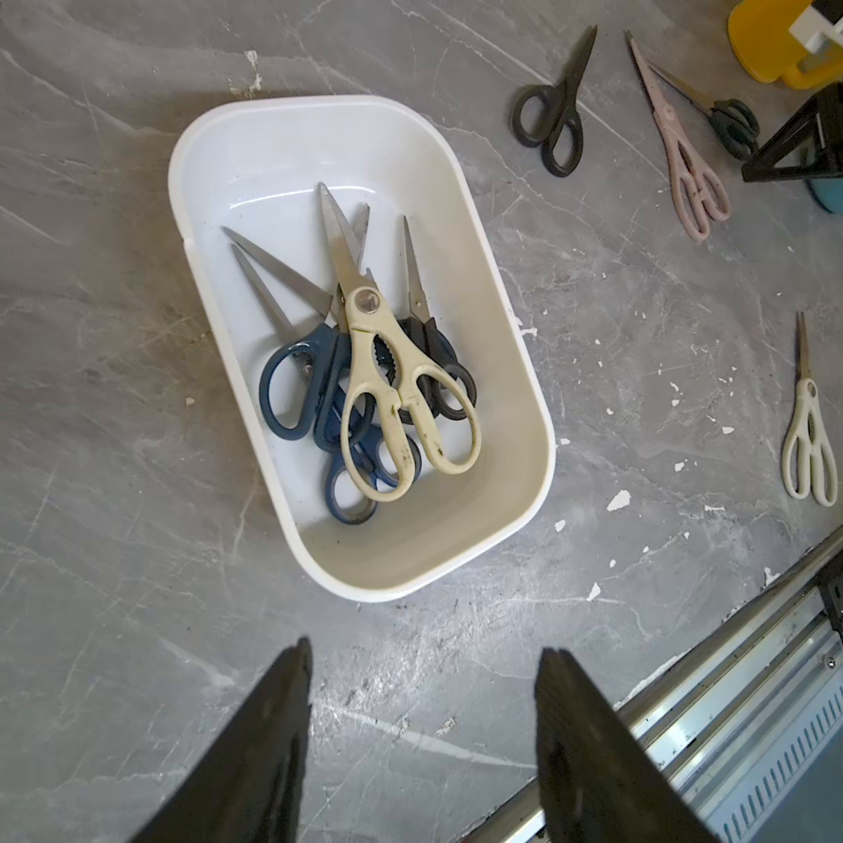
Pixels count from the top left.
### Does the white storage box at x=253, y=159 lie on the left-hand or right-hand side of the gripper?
My answer: left.

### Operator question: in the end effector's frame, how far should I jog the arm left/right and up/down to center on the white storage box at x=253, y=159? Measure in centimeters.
It's 9.4 cm to the left and 8.6 cm up.

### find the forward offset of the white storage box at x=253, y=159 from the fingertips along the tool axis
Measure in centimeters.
About 23.7 cm.

